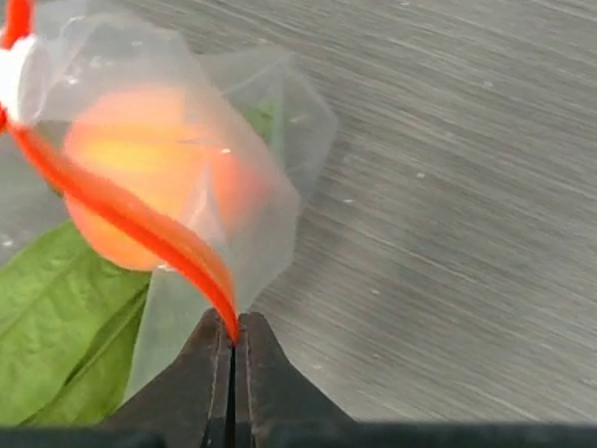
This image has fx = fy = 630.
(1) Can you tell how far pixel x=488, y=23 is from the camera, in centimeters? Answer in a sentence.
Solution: The depth of pixel x=488, y=23 is 37.0 centimeters.
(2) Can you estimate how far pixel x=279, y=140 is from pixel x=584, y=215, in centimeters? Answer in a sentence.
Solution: Pixel x=584, y=215 and pixel x=279, y=140 are 17.1 centimeters apart.
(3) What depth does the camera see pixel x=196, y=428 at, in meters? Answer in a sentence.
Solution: Looking through the camera, pixel x=196, y=428 is about 0.078 meters away.
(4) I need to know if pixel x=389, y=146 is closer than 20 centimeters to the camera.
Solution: no
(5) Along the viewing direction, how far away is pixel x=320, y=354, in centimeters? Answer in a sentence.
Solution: Measured from the camera, pixel x=320, y=354 is 35.5 centimeters away.
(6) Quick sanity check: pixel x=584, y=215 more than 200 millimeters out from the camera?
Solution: yes
